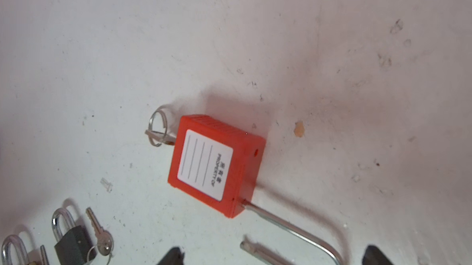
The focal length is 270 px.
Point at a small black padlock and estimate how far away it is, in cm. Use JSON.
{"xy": [75, 246], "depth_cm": 21.0}
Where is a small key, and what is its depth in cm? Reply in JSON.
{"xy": [104, 236], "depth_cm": 20.8}
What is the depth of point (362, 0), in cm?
12.6
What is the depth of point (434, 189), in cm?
11.5
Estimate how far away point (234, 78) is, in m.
0.16
